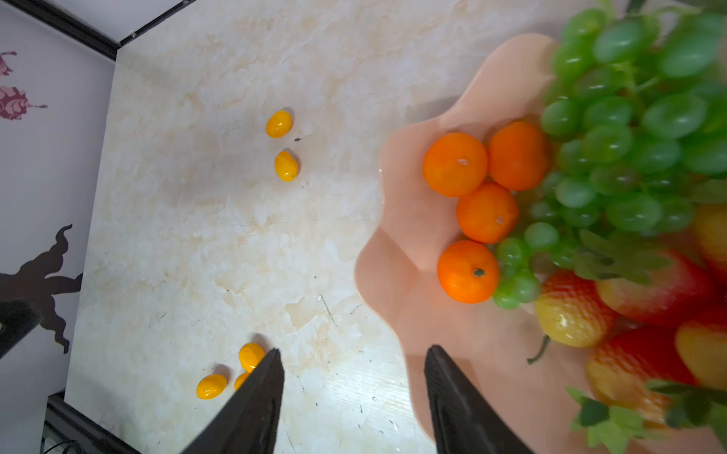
Question: If this photo were mirrored horizontally, on which side of the gripper would the strawberry @ 637,356 appear, right or left?
a. right
b. left
Answer: b.

Question: In the camera image, if the gripper moves a little to the right, is it moving away from or toward the strawberry @ 637,356?
a. toward
b. away from
Answer: a.

